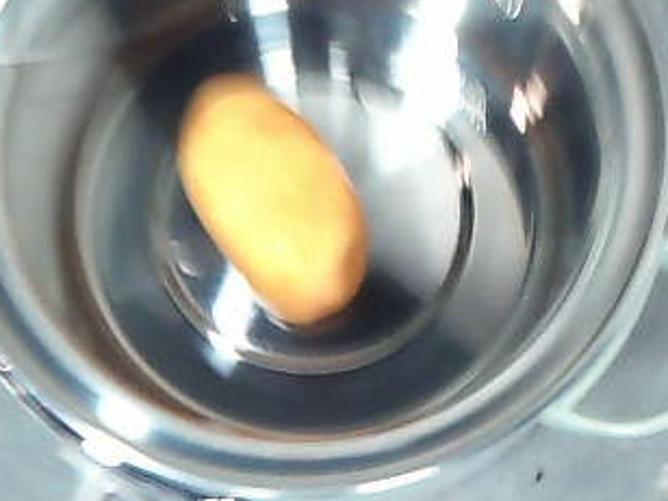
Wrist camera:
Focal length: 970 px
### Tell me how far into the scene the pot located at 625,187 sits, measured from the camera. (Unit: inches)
around 12.5 inches

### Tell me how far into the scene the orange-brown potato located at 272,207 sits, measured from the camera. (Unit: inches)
around 13.4 inches

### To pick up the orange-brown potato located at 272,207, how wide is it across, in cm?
around 5.3 centimetres

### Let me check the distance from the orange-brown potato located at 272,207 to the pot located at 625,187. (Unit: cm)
around 11.8 centimetres

